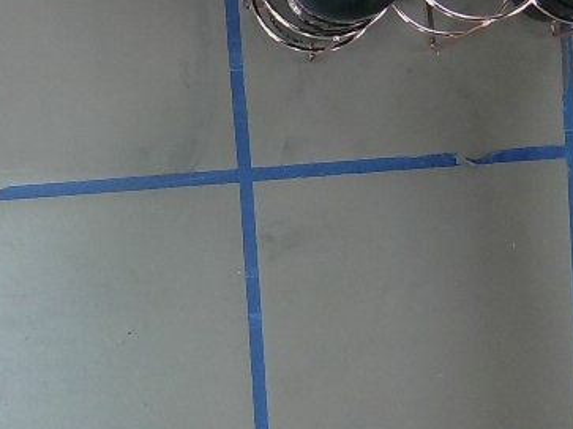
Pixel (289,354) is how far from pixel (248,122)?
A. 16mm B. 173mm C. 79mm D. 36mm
B.

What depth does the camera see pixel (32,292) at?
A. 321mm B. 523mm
B.

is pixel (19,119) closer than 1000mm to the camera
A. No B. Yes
B.

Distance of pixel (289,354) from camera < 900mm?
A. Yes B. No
A.

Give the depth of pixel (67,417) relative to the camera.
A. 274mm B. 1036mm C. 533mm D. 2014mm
C.

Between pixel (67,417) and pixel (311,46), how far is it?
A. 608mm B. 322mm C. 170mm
B.

